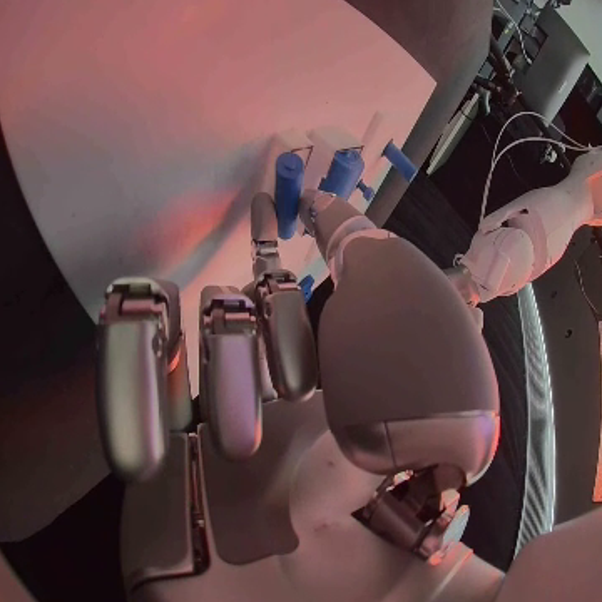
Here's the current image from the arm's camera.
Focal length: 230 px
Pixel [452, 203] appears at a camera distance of two hundred seven centimetres.
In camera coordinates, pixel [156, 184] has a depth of seven centimetres.
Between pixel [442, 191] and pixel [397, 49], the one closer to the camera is pixel [397, 49].
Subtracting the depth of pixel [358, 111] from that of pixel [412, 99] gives five centimetres.
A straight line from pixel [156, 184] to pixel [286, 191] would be six centimetres long.
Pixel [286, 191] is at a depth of eleven centimetres.
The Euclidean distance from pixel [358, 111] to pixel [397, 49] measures five centimetres.
